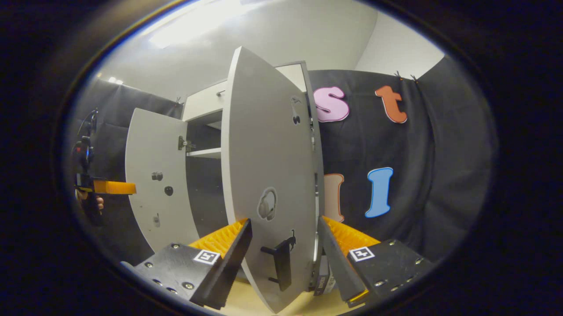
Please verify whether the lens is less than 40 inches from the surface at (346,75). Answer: yes
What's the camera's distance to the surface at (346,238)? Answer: I'd say 91 millimeters.
